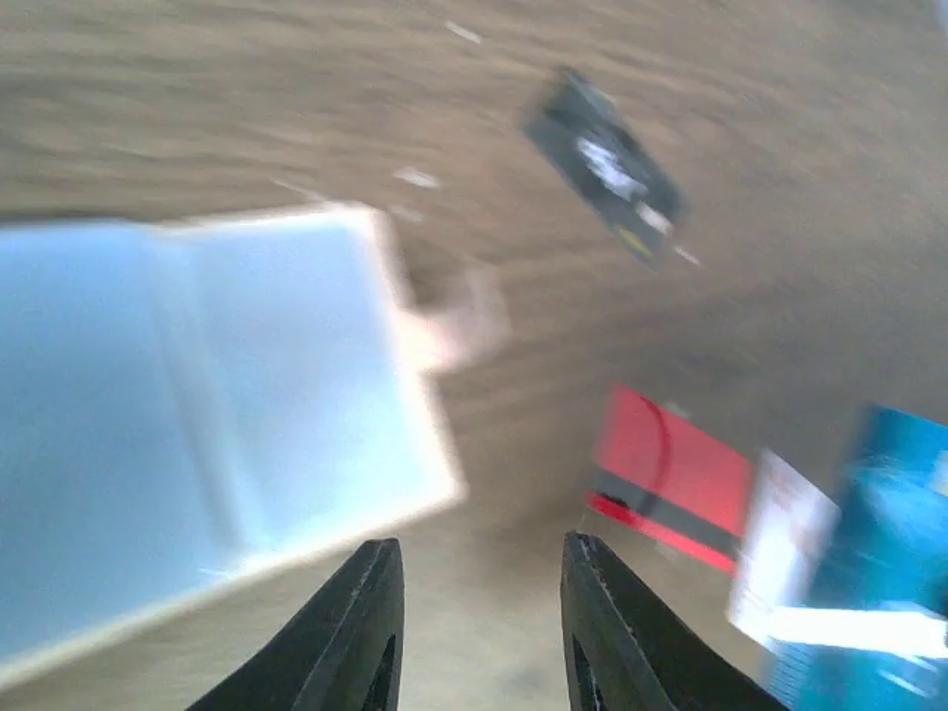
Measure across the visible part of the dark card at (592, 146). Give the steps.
Physical span ~ 9.0 cm
Endpoints: (543, 92), (672, 233)
Span in pixels = sqrt((672 - 543)**2 + (233 - 92)**2) = 191 px
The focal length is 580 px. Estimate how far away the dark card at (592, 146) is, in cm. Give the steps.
Distance = focal length * physical span / span in pixels = 580 * 9.0 / 191 = 27.3 cm
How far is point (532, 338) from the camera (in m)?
0.23
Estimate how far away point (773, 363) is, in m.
0.30
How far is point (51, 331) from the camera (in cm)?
14.5
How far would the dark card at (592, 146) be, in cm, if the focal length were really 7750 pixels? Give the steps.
Distance = focal length * physical span / span in pixels = 7750 * 9.0 / 191 = 365.2 cm
